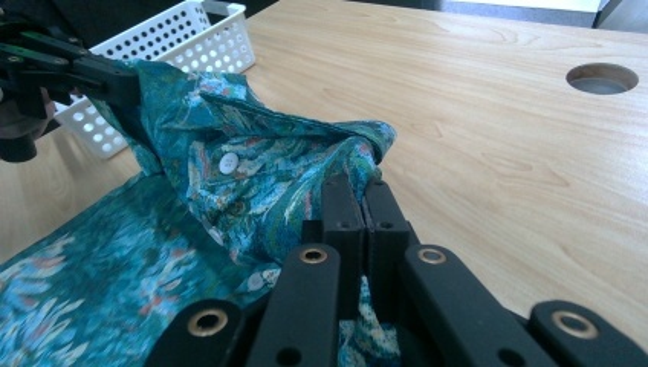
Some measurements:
* **camera-to-point (352,69) distance (cm):** 39.9
* **point-to-point distance point (436,179)–point (352,69) (cm):** 20.3
* **depth to point (401,306) (cm):** 7.5
* **point (436,179) z distance from camera (cm):** 25.6
* **which farther point (491,210) vs point (498,86):** point (498,86)
